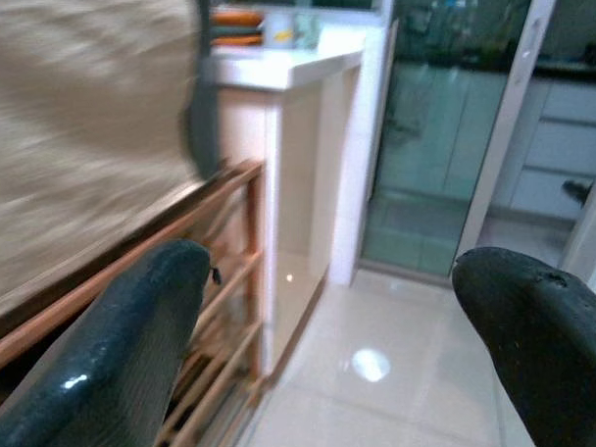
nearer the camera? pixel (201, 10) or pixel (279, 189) pixel (201, 10)
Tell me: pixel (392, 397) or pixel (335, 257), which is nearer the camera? pixel (392, 397)
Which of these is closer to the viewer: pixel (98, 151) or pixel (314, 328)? pixel (98, 151)
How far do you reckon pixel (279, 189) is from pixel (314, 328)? around 56.3 cm
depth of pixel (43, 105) around 30.9 cm
